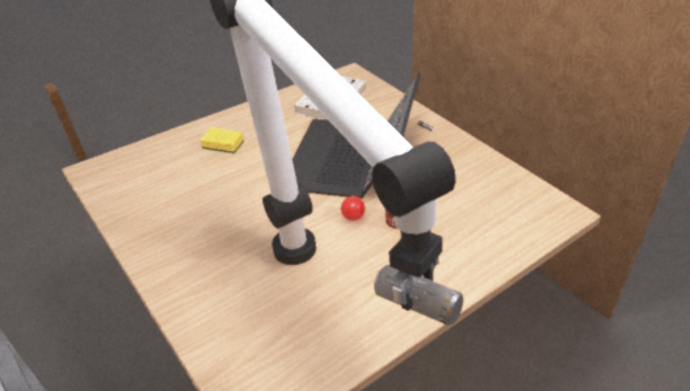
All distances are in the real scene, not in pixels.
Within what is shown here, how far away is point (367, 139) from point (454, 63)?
1367mm

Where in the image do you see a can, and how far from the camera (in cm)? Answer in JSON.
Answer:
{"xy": [424, 297], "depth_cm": 83.5}

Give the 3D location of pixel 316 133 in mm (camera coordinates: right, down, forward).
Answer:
(-79, -182, 1697)

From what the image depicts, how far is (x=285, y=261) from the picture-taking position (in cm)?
130.3

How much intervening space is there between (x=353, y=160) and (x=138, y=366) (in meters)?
0.983

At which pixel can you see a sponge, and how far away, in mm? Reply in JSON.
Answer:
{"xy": [222, 141], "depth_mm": 1654}

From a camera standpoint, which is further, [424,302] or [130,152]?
[130,152]

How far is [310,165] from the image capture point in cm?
157.6

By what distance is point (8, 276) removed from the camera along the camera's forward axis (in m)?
2.233

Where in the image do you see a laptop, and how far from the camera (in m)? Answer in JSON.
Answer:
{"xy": [337, 159], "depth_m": 1.591}

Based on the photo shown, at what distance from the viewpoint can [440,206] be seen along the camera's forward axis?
4.709 ft

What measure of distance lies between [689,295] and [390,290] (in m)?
1.598

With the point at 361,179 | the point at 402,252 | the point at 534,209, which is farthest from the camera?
the point at 361,179

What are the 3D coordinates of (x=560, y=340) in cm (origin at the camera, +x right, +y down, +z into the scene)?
(71.9, 48.2, 183.7)

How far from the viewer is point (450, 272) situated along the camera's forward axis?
49.73 inches

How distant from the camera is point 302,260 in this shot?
1.301 meters

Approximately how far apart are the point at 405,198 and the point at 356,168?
857mm

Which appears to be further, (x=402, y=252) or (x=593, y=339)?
(x=593, y=339)

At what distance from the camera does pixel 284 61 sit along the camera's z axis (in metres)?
0.895

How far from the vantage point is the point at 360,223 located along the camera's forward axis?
1.404 meters
